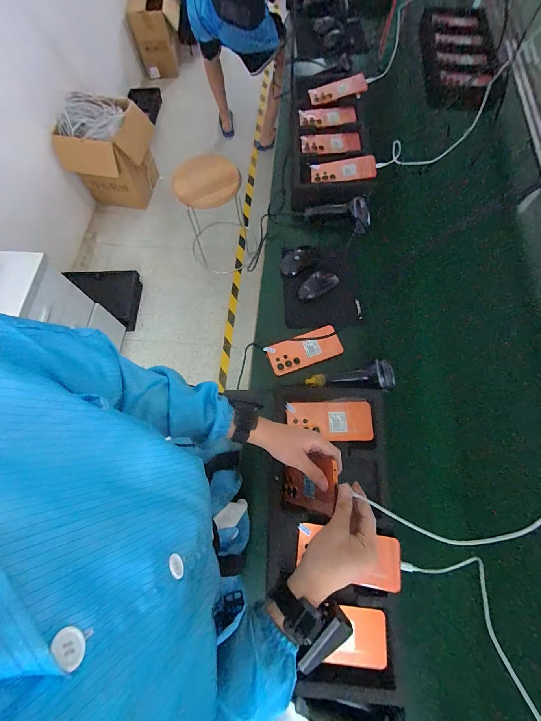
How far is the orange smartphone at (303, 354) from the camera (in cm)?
67.6
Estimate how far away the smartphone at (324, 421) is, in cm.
58.1
